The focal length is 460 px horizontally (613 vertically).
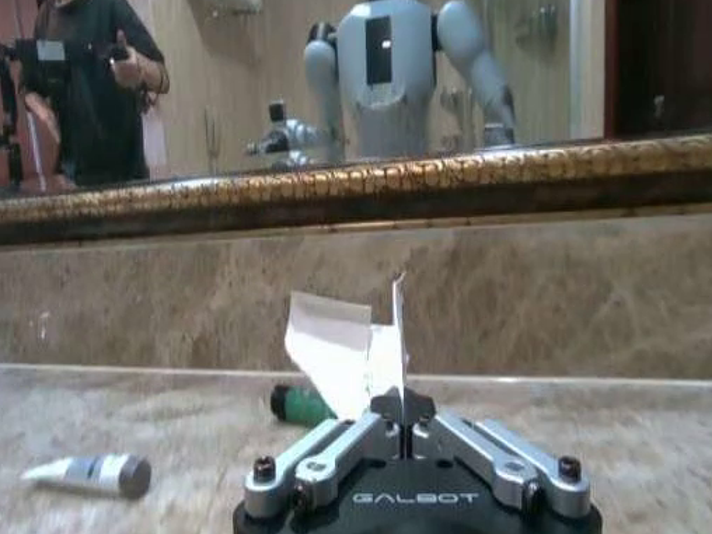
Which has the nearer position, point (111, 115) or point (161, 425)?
point (161, 425)

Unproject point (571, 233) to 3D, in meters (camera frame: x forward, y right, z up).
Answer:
(0.434, 0.211, 0.025)

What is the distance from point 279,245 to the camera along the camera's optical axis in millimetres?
523

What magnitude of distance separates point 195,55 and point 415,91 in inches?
65.48

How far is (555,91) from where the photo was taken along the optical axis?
247.3 cm

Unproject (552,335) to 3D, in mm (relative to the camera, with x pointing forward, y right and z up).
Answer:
(452, 201, -52)

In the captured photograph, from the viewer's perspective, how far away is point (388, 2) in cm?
126.3

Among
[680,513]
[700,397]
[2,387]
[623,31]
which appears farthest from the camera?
[623,31]

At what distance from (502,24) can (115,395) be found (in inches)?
103.79

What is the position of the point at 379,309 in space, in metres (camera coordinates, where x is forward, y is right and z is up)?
(0.499, 0.026, -0.035)

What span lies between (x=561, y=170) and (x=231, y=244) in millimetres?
363

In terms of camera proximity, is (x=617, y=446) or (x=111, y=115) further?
(x=111, y=115)

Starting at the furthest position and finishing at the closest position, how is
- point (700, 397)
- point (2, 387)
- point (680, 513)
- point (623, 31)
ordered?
1. point (623, 31)
2. point (2, 387)
3. point (700, 397)
4. point (680, 513)

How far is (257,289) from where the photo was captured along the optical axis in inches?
21.20

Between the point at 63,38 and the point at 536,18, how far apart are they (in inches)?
90.26

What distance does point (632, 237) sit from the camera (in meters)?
0.419

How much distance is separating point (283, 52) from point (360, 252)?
2801 mm

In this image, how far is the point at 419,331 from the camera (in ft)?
1.610

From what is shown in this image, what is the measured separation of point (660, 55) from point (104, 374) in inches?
59.31

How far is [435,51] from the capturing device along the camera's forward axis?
1.282 m

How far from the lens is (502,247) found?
45.4 centimetres

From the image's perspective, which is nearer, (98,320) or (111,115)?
(98,320)

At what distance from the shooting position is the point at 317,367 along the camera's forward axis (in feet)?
0.897
